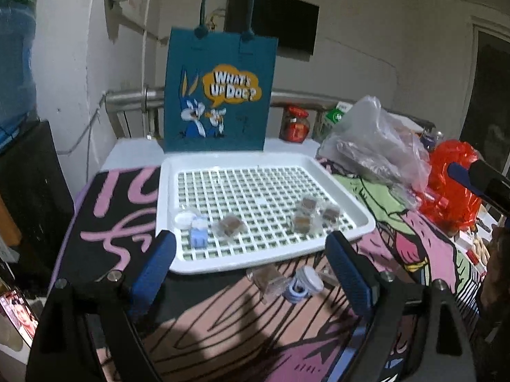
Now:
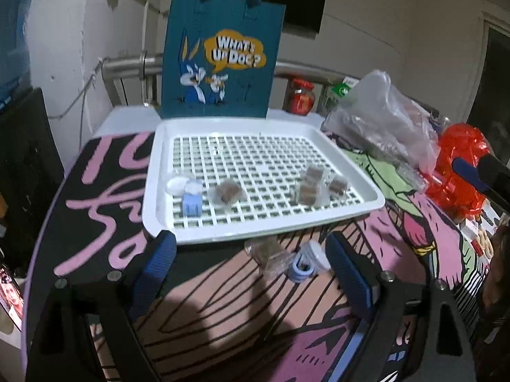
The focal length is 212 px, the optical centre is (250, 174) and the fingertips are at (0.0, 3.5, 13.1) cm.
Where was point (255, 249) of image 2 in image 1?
[256, 275]
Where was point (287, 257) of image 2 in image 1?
[284, 282]
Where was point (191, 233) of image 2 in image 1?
[198, 264]
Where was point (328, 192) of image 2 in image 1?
[321, 220]
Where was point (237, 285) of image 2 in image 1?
[240, 307]
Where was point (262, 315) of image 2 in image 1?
[262, 332]
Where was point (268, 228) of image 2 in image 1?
[267, 257]
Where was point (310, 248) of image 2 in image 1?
[304, 273]
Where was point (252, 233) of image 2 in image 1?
[253, 262]
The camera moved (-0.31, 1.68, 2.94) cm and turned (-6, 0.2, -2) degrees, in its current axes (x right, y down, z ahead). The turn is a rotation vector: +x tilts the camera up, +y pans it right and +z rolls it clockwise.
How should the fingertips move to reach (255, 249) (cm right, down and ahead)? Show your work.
In image 1: (256, 275)
Lens distortion: small
Without the rotation = (256, 275) rotated by (6, -0.2, 2) degrees = (252, 249)
Shift in x = 252 - 255 = -3 px, too small to triangulate
Estimated depth ≈ 20.1 cm
Right of the camera ≈ 0.4 cm
Down from the camera ≈ 7.5 cm
Offset = (right, down, depth) - fingertips = (0.4, 7.5, 20.1) - (0.0, 3.5, 13.1) = (0.4, 4.0, 7.0) cm
Between the fingers? no
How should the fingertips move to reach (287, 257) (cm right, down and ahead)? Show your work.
In image 1: (284, 282)
Lens distortion: too large to triangulate
Estimated depth ≈ 19.2 cm
Right of the camera ≈ 3.5 cm
Down from the camera ≈ 8.1 cm
Offset = (right, down, depth) - fingertips = (3.5, 8.1, 19.2) - (0.0, 3.5, 13.1) = (3.5, 4.6, 6.1) cm
Between the fingers? no
